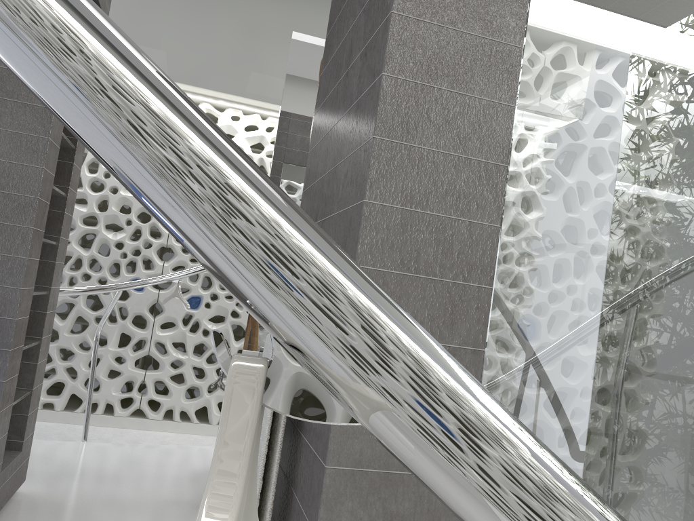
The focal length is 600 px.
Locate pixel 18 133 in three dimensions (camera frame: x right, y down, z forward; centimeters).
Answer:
(-143, -55, 261)

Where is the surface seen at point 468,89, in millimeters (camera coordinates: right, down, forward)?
(260, -364, 1285)

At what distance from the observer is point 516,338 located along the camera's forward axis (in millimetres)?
1295

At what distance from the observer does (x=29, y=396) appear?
3.11m

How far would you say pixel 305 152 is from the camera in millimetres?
3665

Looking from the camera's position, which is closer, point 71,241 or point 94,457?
point 94,457

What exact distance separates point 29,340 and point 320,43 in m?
2.37

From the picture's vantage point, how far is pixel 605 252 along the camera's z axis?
4.46 ft

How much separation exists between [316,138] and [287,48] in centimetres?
398

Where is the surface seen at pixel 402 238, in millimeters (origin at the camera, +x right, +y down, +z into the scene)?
(114, -45, 1236)

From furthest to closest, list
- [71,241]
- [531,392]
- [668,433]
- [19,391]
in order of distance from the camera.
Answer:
[71,241], [19,391], [668,433], [531,392]

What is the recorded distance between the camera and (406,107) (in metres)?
1.25

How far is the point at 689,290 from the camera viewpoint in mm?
1415

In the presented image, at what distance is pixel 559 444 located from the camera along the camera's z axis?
4.31ft

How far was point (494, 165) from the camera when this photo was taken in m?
1.30

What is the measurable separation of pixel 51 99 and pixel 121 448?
14.8 feet

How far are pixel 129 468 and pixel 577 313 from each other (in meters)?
3.43

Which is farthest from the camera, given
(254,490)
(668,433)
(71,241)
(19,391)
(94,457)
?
(71,241)

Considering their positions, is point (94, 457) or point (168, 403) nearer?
point (94, 457)

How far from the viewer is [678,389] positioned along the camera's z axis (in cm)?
140

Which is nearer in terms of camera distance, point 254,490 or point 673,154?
point 254,490

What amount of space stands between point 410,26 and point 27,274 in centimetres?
214

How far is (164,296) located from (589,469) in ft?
15.7
